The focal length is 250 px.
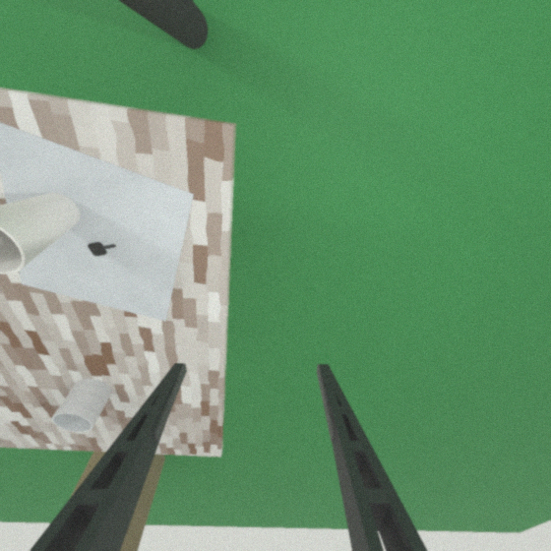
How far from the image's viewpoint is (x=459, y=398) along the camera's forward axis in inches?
68.66

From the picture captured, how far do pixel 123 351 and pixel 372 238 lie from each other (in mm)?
948

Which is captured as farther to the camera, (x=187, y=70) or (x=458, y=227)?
(x=458, y=227)

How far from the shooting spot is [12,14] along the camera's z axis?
681 millimetres

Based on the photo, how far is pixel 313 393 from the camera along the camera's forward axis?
1684mm

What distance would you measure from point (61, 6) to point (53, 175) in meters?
0.731

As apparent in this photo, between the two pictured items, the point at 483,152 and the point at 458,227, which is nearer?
the point at 483,152

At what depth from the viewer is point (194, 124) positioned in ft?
0.992

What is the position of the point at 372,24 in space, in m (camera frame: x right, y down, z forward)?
(0.266, -0.691, 0.700)

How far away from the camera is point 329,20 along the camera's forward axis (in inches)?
27.36

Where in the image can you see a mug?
(83, 404)

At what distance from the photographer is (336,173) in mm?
917

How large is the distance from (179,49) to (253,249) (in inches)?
26.21

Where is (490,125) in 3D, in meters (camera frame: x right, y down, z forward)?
(0.708, -0.494, 0.839)

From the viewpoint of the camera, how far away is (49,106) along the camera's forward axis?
0.291 m

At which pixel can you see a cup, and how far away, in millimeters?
(32, 227), 281 millimeters

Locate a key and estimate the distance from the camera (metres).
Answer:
(99, 248), 0.387 metres

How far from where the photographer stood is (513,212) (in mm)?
1005

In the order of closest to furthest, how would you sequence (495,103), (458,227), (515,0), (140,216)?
(140,216), (515,0), (495,103), (458,227)

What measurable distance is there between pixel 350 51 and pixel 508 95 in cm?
52.0
